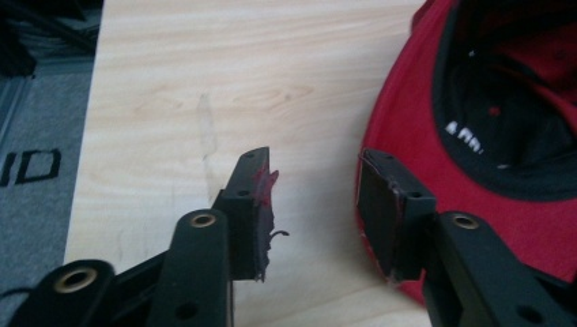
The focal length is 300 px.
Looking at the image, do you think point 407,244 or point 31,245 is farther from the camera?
point 31,245

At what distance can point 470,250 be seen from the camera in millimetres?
61

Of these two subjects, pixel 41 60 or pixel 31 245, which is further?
pixel 41 60

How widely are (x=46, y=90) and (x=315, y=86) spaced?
1213 mm

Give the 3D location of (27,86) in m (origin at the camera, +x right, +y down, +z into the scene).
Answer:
(-0.931, -0.276, 1.047)

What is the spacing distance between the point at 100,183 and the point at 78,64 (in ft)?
4.026

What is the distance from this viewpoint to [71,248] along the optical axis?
0.156m

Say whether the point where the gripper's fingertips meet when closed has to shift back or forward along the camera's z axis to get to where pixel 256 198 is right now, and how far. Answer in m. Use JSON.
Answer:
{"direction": "back", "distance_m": 0.033}

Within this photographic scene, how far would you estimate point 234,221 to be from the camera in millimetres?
79

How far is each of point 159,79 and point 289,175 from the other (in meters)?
0.129

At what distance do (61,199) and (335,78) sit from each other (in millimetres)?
933

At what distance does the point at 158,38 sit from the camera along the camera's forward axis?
0.836 ft

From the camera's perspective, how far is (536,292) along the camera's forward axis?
5.1 centimetres

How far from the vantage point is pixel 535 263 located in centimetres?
16.5

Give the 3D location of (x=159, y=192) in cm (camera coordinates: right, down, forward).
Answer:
(-7.7, 1.7, 17.7)

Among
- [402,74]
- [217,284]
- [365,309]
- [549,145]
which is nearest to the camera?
[217,284]

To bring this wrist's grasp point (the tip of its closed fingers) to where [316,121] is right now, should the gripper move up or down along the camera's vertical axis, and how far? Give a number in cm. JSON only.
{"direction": "up", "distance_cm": 3.8}

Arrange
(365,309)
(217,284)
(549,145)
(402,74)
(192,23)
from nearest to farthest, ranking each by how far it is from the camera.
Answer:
(217,284) → (402,74) → (365,309) → (549,145) → (192,23)

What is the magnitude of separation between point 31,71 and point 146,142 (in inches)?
49.67

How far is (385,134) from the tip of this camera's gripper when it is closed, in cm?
4.5

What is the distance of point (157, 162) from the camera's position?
0.188 metres

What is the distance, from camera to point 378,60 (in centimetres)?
25.9

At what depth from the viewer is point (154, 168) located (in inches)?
7.32

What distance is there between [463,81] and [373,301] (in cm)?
19.9

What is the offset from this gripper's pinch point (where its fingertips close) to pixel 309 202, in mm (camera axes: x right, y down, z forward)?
(3, 16, 67)

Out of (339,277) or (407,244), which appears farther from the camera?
(339,277)

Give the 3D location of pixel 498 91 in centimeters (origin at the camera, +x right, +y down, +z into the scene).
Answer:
(17.5, -6.0, 24.5)
